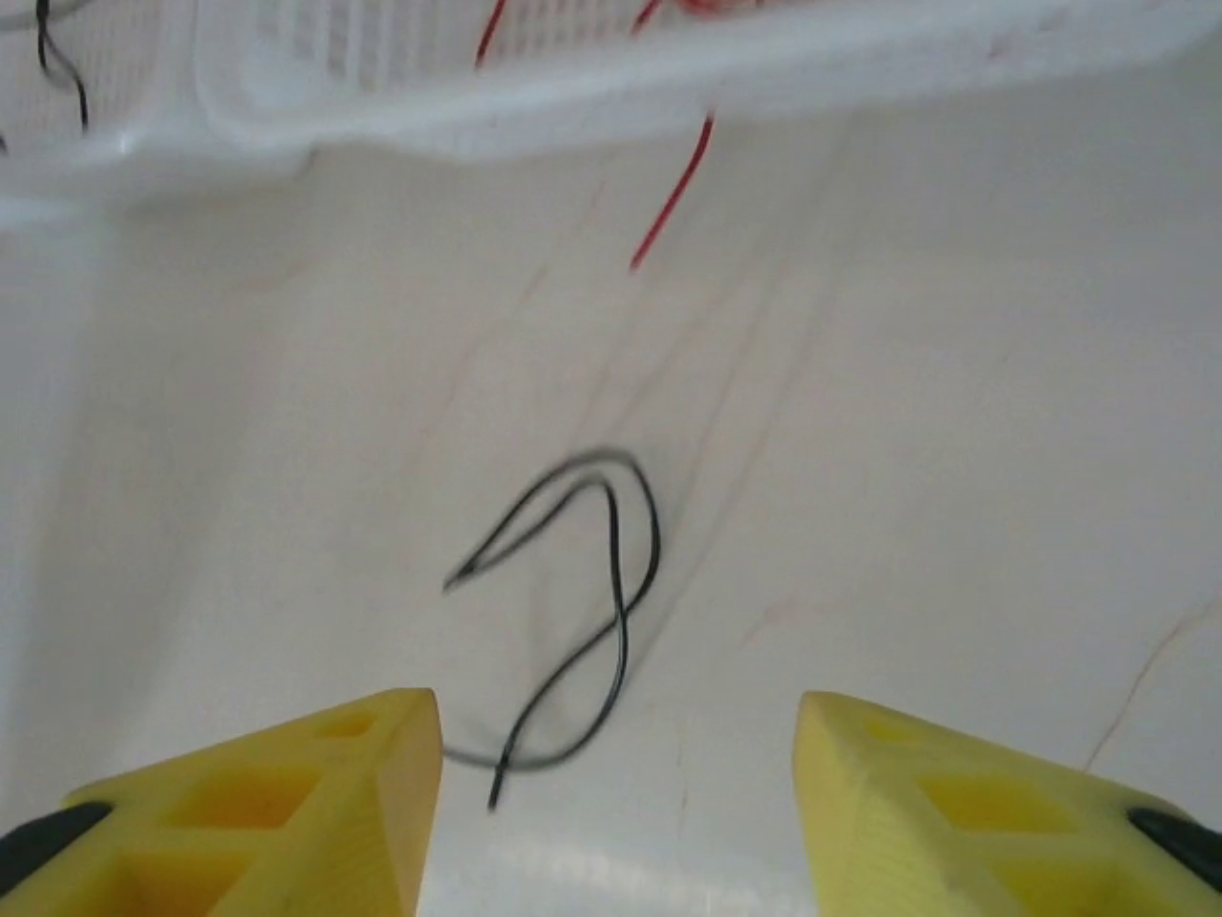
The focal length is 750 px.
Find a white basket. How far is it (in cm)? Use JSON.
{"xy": [294, 71], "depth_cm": 27.0}
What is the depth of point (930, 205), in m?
0.256
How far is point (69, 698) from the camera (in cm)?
41.6
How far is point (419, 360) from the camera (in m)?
0.338
